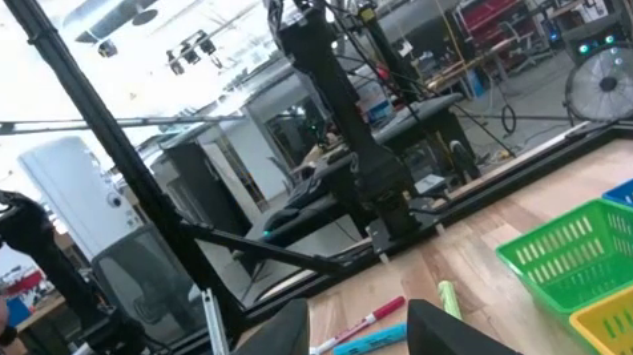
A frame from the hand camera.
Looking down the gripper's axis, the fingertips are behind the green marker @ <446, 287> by 36.7 centimetres.
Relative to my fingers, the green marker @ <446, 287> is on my right.
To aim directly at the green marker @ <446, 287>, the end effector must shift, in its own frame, down.
